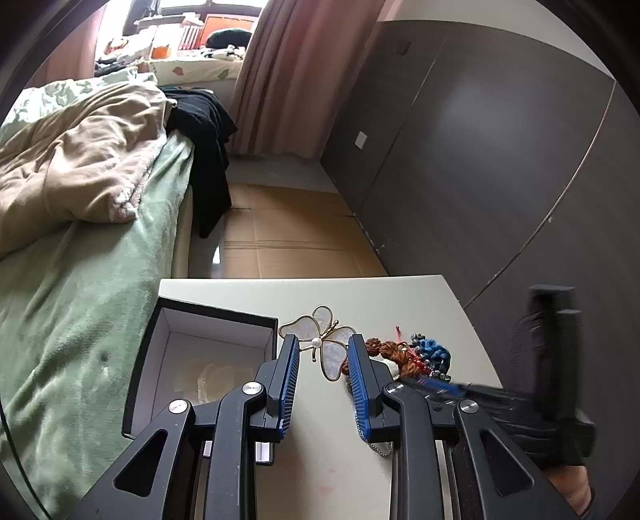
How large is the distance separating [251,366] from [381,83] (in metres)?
1.393

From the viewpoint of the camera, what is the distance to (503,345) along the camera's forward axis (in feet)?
1.832

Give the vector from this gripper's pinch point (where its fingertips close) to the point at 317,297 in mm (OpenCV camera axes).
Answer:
(-5, -11, 164)

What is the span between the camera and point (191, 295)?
9.41 inches

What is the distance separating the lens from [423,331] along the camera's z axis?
31.1 cm

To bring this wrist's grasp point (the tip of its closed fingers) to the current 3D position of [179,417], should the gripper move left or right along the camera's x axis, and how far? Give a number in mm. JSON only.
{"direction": "left", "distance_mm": 45}

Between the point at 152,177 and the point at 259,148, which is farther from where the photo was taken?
the point at 259,148

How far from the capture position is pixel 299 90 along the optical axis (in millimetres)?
1139

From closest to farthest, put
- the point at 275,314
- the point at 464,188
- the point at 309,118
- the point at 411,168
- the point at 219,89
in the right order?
1. the point at 275,314
2. the point at 464,188
3. the point at 411,168
4. the point at 219,89
5. the point at 309,118

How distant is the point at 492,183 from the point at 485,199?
5.5 cm

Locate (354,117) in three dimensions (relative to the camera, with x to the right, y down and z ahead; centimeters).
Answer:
(19.3, -95.0, 122.9)

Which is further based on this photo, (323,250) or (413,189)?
(323,250)

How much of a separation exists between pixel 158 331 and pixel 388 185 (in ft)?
3.521

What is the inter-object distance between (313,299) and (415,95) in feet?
3.422

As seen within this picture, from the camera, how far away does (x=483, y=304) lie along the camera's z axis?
635 millimetres

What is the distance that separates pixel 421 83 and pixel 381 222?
0.692m

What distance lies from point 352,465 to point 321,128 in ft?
5.386

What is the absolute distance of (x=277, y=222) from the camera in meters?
1.074

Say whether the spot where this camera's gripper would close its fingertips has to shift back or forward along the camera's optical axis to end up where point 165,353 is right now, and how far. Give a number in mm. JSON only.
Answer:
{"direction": "forward", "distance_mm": 57}

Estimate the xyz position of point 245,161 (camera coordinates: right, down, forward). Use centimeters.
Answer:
(-47.4, -72.6, 136.6)

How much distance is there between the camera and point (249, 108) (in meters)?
1.111

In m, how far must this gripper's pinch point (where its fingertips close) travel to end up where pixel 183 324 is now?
0.137

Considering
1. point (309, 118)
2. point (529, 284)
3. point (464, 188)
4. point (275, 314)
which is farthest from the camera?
point (309, 118)

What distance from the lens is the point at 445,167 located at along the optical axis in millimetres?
735

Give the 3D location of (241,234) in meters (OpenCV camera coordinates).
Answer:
(-0.326, -0.177, 0.958)

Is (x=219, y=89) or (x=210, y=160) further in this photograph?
(x=219, y=89)

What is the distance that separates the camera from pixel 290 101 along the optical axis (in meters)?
1.172
